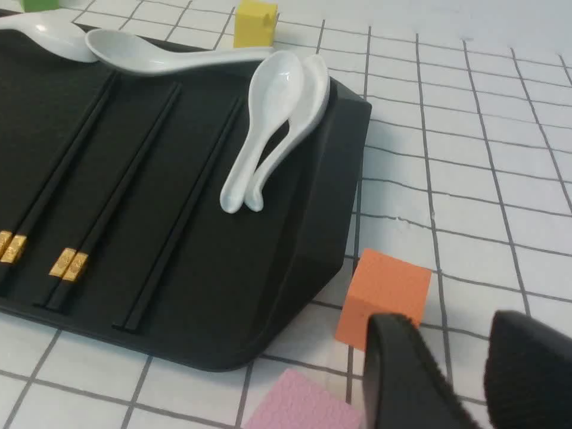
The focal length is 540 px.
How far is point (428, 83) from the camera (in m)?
0.445
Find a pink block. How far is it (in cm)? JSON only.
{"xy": [304, 405], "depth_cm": 20.0}
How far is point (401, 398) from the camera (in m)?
0.084
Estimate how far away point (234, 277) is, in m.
0.266
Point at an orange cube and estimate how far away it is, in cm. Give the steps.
Position in the image: (381, 295)
Edges: (347, 293), (422, 318)
Apparent span = sqrt((422 - 347)**2 + (318 - 293)**2) = 79 px
Actual span ~ 3.2 cm
Distance from the camera = focal length * actual span / apparent span = 540 * 3.2 / 79 = 21.9 cm
